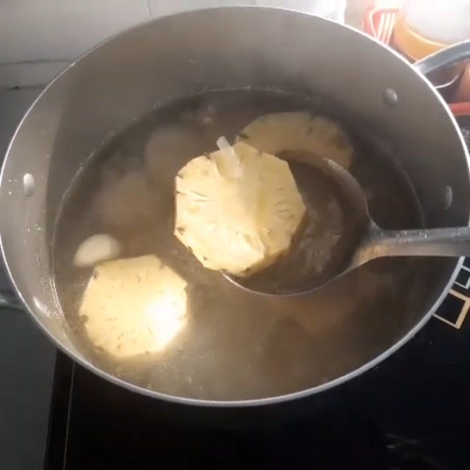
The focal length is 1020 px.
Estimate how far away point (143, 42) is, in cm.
65.2
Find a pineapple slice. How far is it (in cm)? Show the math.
Position in the image: (237, 209)
Opposite edges: (177, 175), (291, 239)
Apparent size = √((291 - 177)² + (239 - 175)²) = 131 px
Physical size ≈ 8.2 cm
Distance from the camera = focal length × physical size / apparent size = 1020 × 8.2 / 131 = 63.8 cm
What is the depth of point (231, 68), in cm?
69.9
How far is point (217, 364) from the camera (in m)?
0.615
